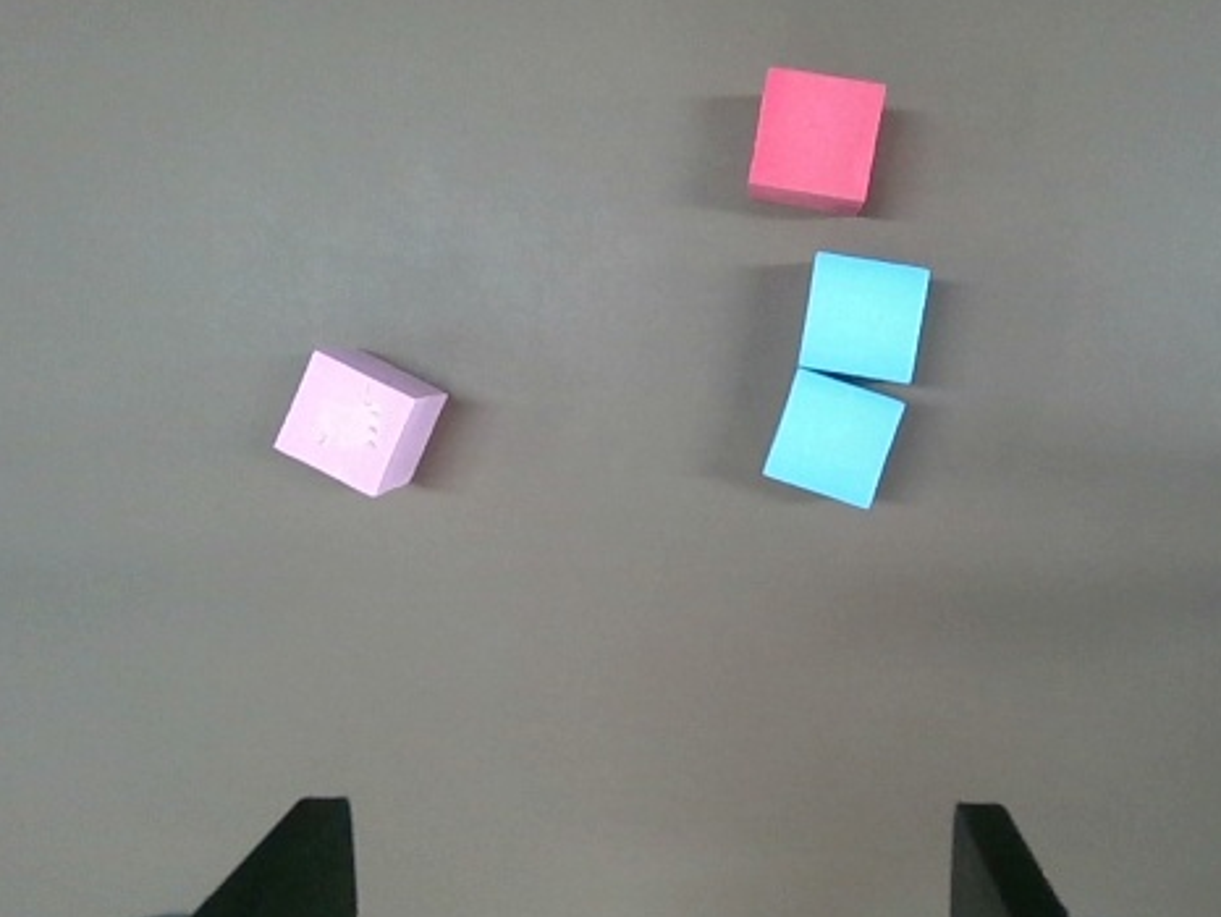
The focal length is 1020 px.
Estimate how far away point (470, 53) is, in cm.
58.2
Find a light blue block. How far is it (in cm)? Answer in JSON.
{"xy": [860, 328], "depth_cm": 53.2}
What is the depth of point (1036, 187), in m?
0.575
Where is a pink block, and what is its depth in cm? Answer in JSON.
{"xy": [360, 420], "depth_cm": 55.3}
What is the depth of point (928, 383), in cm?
59.3
